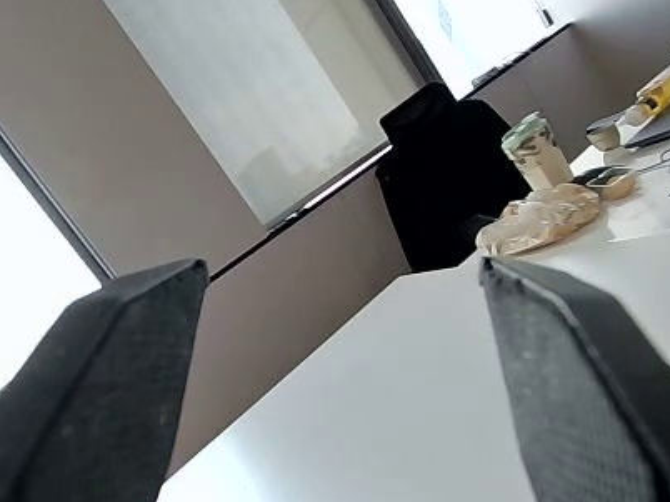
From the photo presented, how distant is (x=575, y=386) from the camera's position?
2.54 inches

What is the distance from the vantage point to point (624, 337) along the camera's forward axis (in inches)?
2.51

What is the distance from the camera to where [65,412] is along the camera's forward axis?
0.062 meters

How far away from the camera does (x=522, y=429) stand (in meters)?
0.084

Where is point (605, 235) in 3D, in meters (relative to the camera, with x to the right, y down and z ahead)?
(0.361, -0.020, 0.658)

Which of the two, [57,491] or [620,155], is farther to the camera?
[620,155]

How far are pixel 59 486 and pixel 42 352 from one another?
17 millimetres

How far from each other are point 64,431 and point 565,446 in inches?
2.52

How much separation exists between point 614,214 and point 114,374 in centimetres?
76.8

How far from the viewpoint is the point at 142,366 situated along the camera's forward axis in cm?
7.7

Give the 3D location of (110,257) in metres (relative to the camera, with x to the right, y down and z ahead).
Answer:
(-0.592, 0.017, 1.378)

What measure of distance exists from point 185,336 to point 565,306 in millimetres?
64

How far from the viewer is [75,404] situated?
0.063 m

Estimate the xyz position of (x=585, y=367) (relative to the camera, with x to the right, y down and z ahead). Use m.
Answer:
(0.031, 0.015, 0.062)

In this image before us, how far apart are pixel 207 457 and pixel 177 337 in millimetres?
844

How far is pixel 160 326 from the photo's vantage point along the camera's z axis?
84 millimetres

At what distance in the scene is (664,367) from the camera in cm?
6.0

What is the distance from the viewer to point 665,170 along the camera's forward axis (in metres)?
0.713

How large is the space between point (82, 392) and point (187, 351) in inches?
1.11
